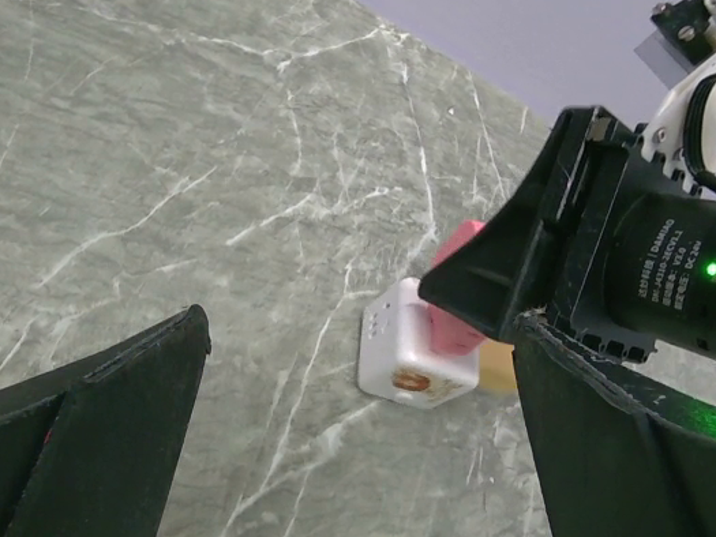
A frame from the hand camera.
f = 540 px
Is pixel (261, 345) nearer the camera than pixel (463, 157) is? yes
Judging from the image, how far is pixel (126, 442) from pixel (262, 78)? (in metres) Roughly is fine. roughly 0.36 m
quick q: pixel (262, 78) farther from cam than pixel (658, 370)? no
